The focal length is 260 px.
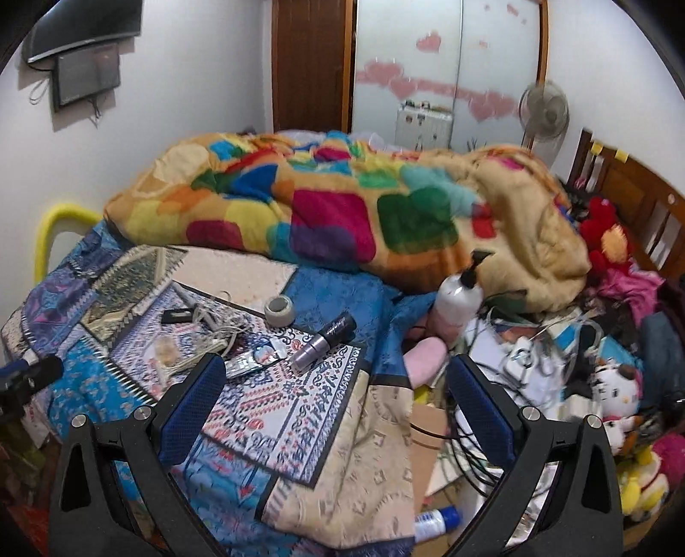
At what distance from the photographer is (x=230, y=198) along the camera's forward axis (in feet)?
1.696

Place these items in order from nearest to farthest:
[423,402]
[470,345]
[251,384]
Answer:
1. [251,384]
2. [423,402]
3. [470,345]

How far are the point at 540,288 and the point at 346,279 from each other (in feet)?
1.378

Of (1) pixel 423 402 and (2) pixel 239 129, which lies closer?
(1) pixel 423 402

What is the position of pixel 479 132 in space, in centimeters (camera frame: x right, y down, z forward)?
(114.3, -118.7, 160.1)

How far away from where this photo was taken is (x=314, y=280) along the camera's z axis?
0.396 m

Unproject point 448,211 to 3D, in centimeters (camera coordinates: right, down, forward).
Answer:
(20.7, -13.1, 43.7)

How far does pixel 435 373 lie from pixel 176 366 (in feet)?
1.210

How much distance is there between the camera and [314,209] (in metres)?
0.461

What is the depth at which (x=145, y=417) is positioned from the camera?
61 mm

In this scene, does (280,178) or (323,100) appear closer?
(280,178)

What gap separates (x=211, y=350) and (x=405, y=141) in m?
1.712

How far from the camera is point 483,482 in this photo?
8.94 inches

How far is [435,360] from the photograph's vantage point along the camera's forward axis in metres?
0.373

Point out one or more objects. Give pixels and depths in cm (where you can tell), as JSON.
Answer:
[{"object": "tape roll", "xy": [279, 309], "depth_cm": 33.8}, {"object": "clear wrapper", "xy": [165, 351]}, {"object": "blue-white tube", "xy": [437, 521]}, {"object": "foil wrapper", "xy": [257, 362], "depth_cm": 28.8}, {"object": "bright patchwork blanket", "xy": [343, 214], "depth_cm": 45.2}, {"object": "white pump bottle", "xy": [458, 296], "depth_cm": 35.8}]

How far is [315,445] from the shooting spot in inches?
8.89

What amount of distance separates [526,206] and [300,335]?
20.94 inches

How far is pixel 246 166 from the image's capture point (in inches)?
24.37
